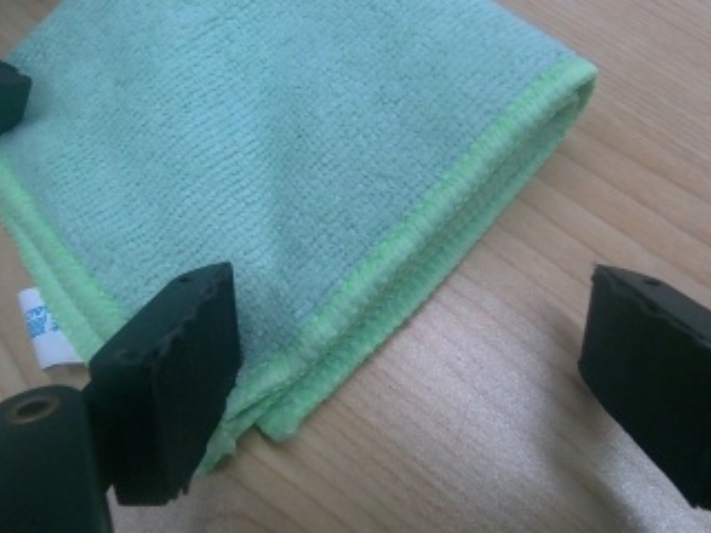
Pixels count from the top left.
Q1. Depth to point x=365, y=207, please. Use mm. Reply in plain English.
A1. I'd estimate 103 millimeters.

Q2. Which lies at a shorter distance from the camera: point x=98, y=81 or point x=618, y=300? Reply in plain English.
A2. Point x=618, y=300 is in front.

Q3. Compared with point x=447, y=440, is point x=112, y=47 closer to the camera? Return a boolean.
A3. false

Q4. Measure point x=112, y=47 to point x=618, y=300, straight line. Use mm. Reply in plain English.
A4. The distance is about 135 millimeters.

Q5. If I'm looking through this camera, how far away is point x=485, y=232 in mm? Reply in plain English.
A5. It's 118 millimeters away.

